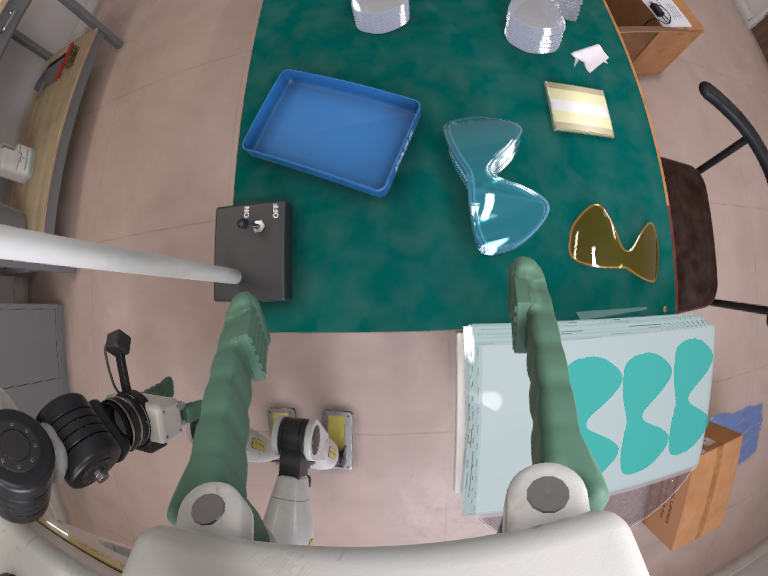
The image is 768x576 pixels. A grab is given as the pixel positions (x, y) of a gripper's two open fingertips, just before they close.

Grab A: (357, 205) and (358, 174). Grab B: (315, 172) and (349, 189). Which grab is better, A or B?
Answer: A

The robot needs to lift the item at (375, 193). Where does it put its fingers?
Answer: [[338, 168], [342, 198]]

